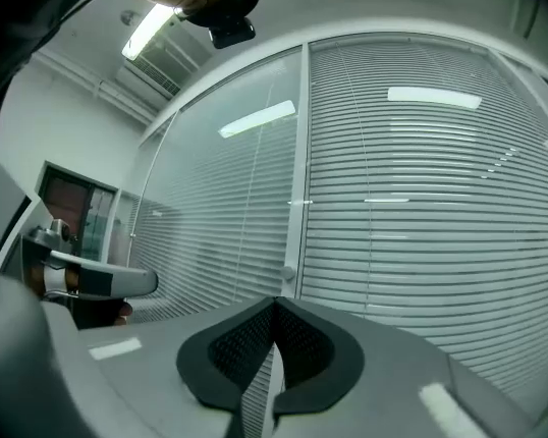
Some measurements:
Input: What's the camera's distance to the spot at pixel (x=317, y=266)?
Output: around 13.1 inches
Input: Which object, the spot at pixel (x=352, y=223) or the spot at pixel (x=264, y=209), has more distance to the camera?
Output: the spot at pixel (x=264, y=209)
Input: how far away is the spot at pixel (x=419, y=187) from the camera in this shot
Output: around 10.3 inches
